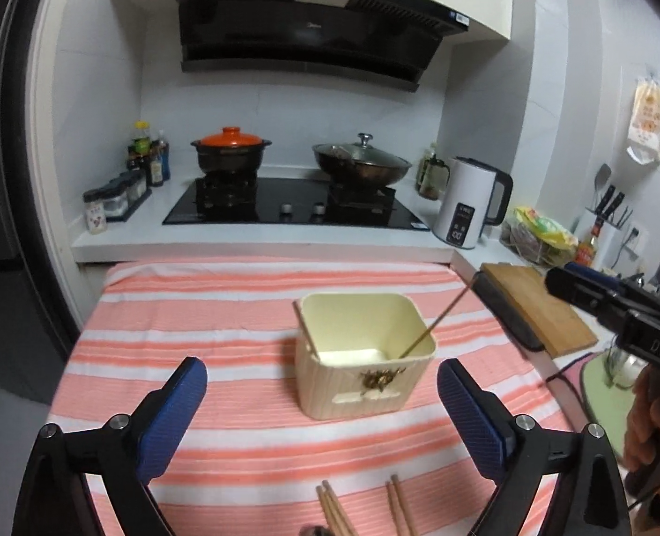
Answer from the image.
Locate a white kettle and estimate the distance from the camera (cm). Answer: (468, 208), 71 centimeters
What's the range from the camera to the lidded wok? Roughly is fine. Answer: 76 centimeters.
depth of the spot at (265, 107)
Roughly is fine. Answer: 98 centimeters.
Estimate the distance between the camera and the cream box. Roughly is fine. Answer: 31 centimeters.
